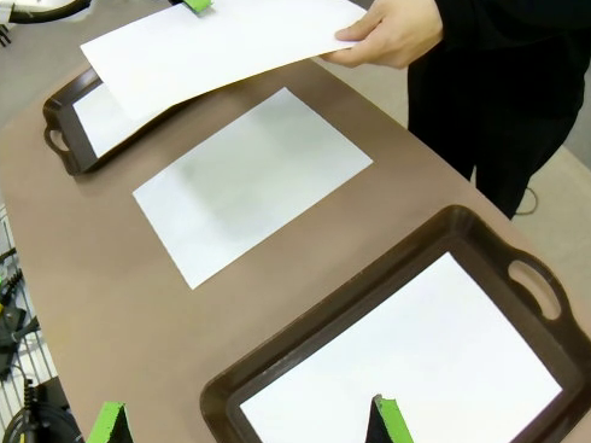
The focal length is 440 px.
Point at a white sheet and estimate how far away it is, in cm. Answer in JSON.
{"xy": [246, 181], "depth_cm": 60.1}
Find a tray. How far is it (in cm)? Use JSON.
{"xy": [530, 296], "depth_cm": 42.4}
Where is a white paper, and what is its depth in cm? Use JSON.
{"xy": [436, 349], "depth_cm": 43.9}
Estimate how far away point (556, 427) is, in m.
0.356
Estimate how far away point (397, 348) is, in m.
0.451
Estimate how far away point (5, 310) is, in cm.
78.1
